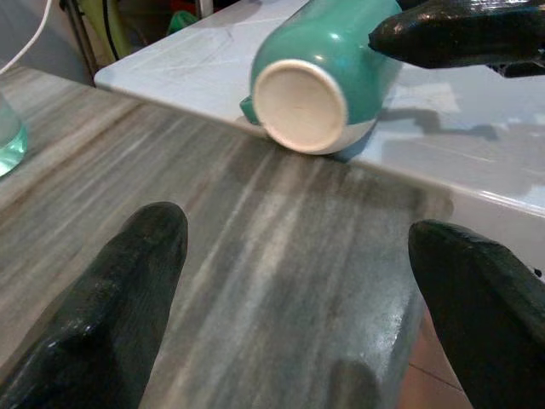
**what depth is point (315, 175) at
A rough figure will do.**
21 centimetres.

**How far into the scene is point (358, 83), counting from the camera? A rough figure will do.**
18 centimetres.

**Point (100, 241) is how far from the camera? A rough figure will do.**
18 centimetres.

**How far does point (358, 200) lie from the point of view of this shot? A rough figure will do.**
19 centimetres.

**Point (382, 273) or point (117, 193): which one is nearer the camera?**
Point (382, 273).

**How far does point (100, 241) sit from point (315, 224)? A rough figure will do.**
11 centimetres.

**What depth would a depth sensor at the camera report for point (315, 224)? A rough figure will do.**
18 centimetres.

